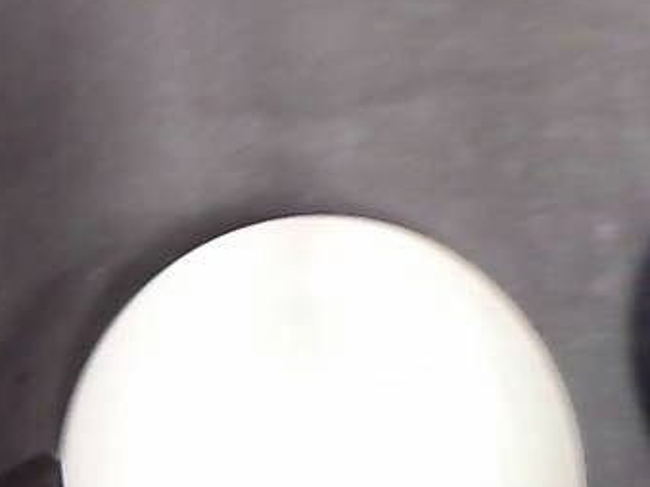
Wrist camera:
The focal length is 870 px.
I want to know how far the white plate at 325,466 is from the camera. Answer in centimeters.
The white plate at 325,466 is at a depth of 34.8 cm.
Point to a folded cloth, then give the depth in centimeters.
This image doesn't seem to have a folded cloth in it.
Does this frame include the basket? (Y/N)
N
